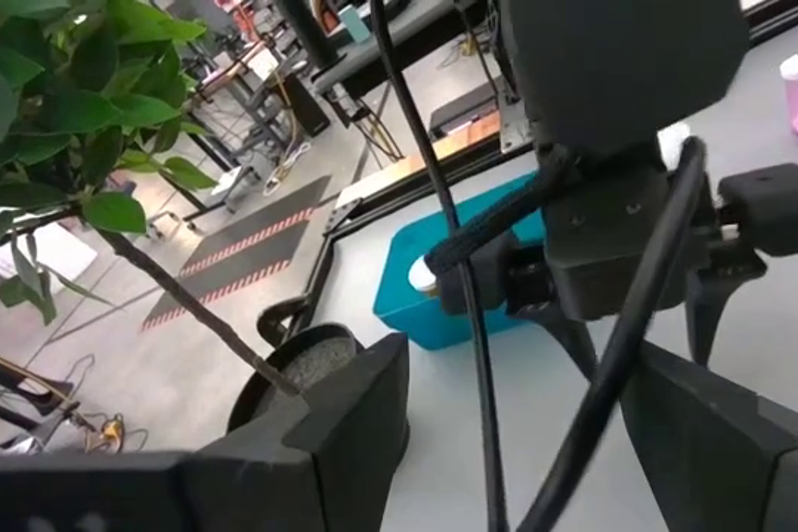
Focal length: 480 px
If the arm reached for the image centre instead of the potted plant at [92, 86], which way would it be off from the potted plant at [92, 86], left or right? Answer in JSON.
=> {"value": "right"}
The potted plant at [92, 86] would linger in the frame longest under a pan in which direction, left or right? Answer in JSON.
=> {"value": "left"}
